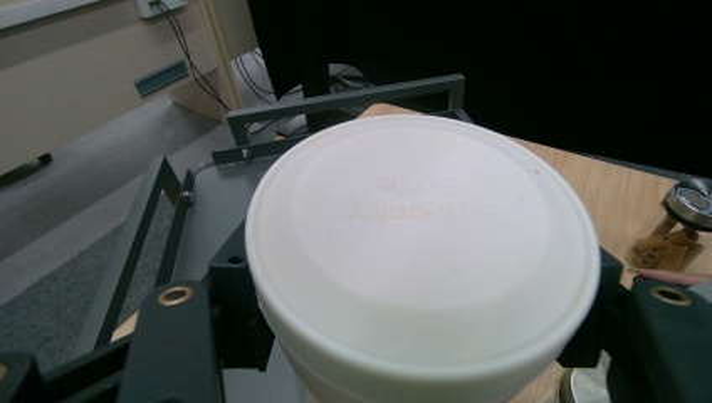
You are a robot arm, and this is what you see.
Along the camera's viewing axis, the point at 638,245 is 39.6 centimetres out.
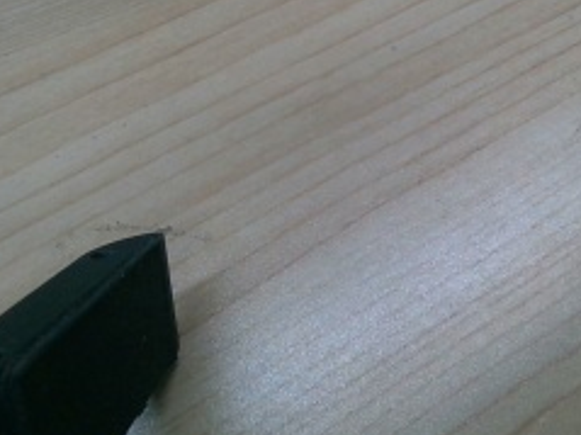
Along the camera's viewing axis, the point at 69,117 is 11.5 centimetres out.
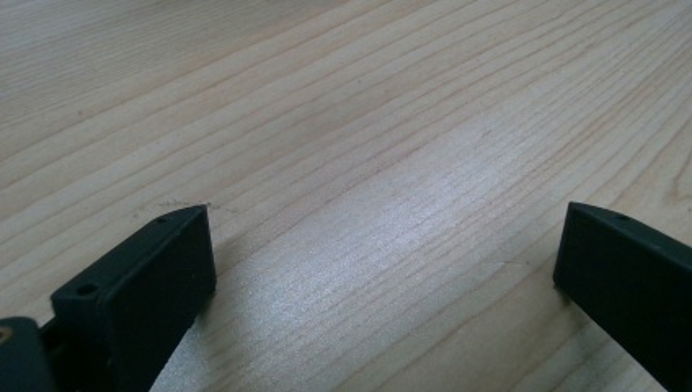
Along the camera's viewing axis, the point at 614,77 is 11.5 centimetres out.
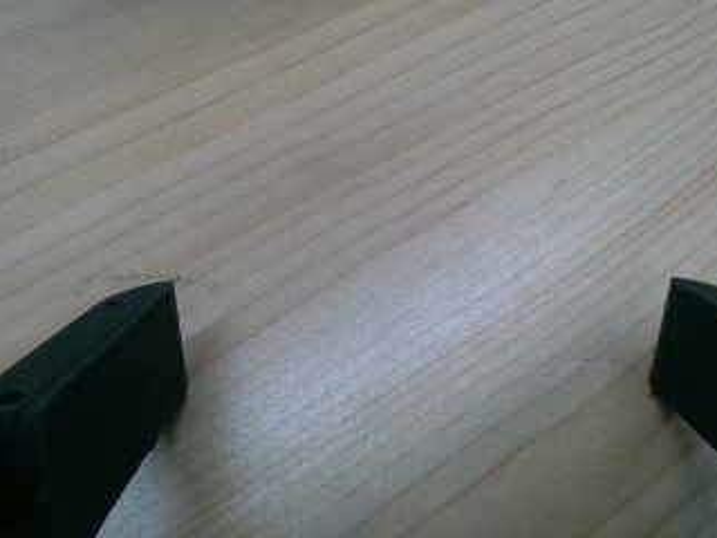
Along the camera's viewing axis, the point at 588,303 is 9.3 centimetres out.
